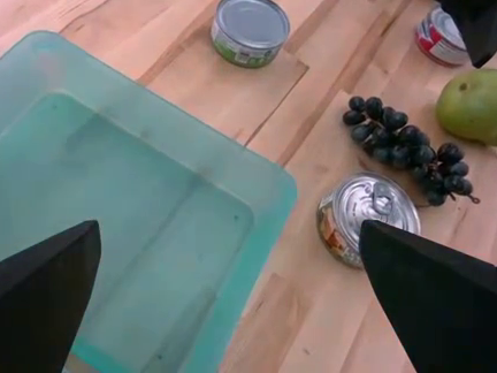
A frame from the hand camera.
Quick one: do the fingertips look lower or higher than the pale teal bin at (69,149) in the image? Lower.
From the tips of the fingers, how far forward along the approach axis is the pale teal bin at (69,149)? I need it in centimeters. 22.8 centimeters.
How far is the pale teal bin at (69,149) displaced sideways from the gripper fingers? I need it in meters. 0.129 meters to the left.
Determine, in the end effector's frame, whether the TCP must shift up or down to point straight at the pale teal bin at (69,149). Down.
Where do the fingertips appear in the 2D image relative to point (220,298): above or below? Above.
